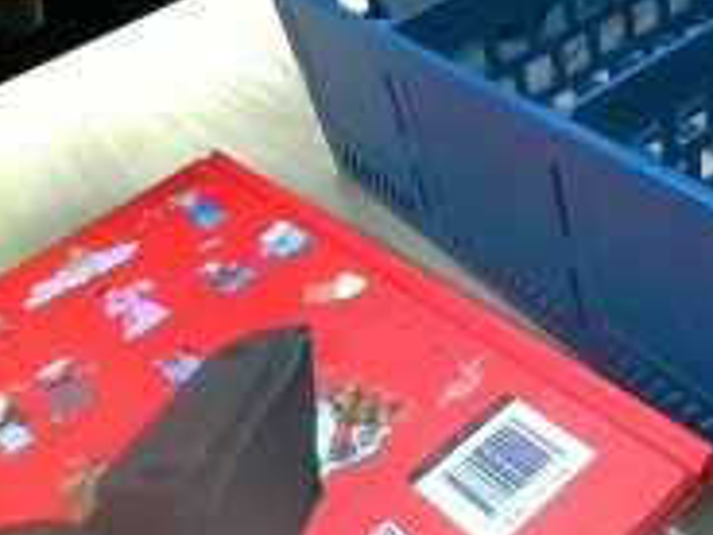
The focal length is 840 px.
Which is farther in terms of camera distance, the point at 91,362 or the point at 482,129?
the point at 91,362

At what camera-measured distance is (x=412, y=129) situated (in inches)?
11.06

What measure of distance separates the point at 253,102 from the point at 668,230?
0.302m

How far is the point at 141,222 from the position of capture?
1.083 ft

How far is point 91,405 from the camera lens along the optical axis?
0.842 ft

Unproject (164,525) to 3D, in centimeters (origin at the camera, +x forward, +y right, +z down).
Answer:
(7.1, -1.5, 2.1)

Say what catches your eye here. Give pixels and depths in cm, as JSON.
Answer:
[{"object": "top red book", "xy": [67, 389], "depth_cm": 26.7}, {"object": "rack", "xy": [687, 273], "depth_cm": 18.4}]

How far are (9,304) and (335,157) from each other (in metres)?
0.137

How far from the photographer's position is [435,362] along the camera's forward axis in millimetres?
224

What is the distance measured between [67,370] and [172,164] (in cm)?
17.1

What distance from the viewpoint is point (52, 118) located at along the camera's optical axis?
0.501 m

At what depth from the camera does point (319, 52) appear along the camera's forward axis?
312 millimetres

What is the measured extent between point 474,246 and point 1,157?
30.3 cm

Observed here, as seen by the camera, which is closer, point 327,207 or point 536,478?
point 536,478

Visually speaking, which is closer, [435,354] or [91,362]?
[435,354]

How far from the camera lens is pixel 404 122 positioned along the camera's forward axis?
0.281 meters

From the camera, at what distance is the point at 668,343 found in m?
0.205

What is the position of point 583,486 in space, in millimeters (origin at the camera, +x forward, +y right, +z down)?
(180, 51, 49)
